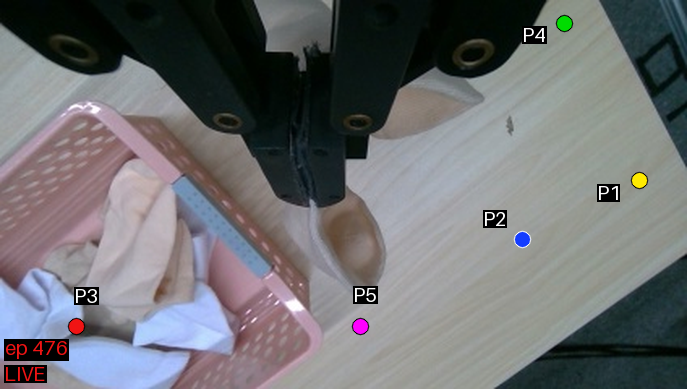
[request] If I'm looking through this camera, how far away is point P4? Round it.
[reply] approx. 11 inches
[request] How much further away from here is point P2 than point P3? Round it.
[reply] approx. 2 inches
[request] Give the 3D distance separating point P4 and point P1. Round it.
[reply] approx. 6 inches
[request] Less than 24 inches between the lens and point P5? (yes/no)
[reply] yes
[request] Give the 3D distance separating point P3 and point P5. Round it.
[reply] approx. 9 inches
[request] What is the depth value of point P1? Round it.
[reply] approx. 13 inches
